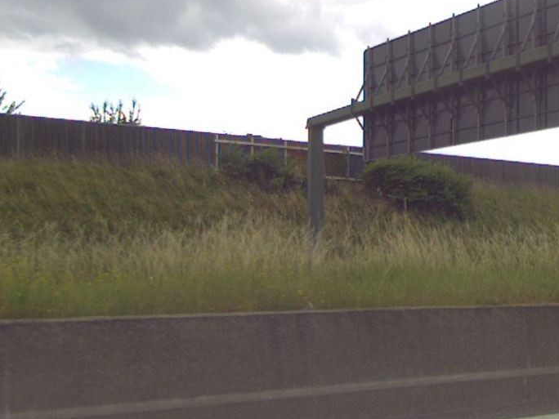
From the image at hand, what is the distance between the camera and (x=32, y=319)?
5.60 m

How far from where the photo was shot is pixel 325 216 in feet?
127

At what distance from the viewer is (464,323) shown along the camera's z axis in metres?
7.59

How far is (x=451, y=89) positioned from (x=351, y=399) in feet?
72.8

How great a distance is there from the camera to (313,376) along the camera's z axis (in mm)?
6680

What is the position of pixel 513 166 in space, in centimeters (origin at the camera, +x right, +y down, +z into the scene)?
(1538, -271, 5293)

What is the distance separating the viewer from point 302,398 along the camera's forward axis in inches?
257

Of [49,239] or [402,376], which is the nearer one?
[402,376]

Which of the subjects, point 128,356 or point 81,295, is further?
point 81,295

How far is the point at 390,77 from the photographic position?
100.0 feet

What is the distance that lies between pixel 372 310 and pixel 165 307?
76.1 inches

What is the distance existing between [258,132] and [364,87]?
12.2 meters

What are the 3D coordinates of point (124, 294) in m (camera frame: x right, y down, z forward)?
(-1.25, 0.66, 6.46)

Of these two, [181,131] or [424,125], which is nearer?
[424,125]

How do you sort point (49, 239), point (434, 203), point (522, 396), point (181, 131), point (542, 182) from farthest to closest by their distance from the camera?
point (542, 182), point (434, 203), point (181, 131), point (49, 239), point (522, 396)

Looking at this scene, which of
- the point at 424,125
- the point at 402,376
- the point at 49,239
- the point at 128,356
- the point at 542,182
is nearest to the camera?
the point at 128,356

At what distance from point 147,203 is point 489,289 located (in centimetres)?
2824

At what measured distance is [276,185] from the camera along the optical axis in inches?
1607

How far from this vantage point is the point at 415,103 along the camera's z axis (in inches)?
1148

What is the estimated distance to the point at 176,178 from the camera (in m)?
38.3

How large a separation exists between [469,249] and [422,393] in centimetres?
375

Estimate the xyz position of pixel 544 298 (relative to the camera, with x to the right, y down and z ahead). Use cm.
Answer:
(270, 87, 816)

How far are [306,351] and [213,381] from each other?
869 millimetres
